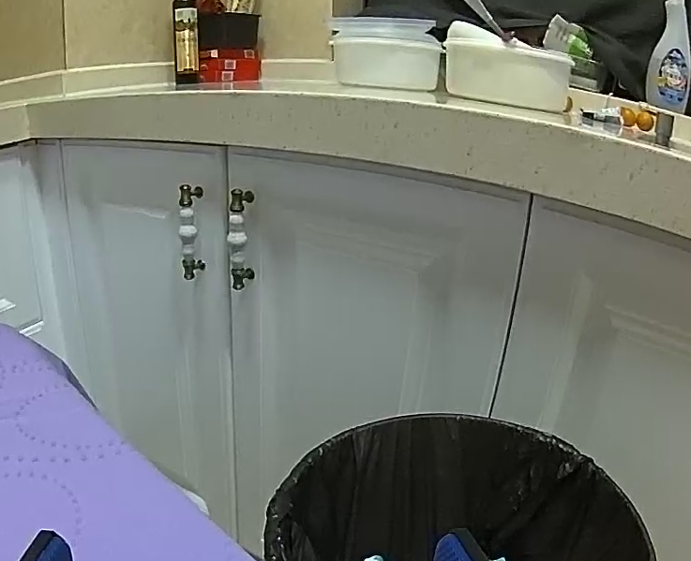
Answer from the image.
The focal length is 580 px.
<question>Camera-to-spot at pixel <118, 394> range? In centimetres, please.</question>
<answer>around 90.6cm</answer>
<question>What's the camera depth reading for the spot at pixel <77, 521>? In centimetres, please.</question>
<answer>around 23.5cm</answer>
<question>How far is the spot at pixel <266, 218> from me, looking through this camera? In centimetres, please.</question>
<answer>around 64.1cm</answer>
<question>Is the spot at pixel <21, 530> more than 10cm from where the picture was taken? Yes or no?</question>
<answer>yes</answer>
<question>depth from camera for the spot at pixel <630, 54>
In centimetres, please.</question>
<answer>around 87.5cm</answer>
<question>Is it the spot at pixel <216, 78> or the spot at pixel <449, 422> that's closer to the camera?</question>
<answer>the spot at pixel <449, 422></answer>
